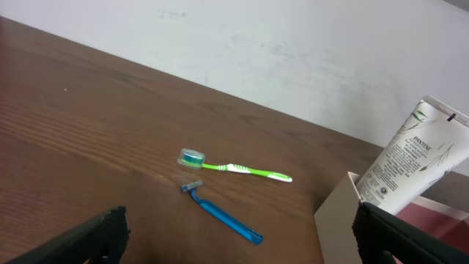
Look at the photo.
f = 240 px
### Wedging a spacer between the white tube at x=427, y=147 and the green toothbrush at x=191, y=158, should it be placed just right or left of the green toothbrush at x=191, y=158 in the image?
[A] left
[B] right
B

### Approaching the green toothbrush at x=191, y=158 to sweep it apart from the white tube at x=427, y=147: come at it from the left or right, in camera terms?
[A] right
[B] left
A

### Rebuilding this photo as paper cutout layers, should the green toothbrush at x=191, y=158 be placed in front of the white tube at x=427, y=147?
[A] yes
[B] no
B

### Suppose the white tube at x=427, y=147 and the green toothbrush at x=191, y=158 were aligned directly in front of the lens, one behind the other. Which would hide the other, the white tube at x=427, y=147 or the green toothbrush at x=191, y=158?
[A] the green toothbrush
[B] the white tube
B

